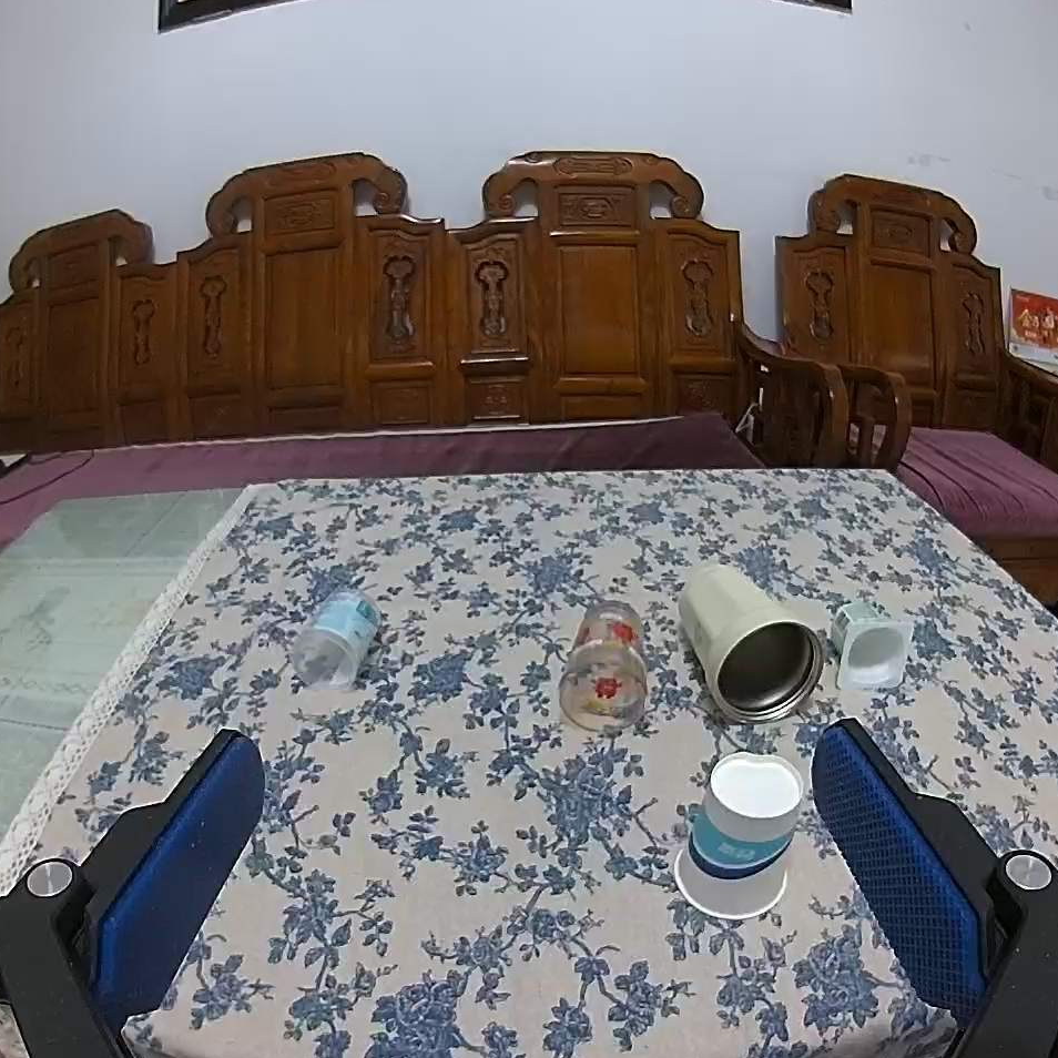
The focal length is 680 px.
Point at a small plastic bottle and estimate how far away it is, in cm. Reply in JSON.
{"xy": [329, 653], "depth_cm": 53.6}
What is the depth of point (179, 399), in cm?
154.2
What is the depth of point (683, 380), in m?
1.57
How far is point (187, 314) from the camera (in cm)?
149.9
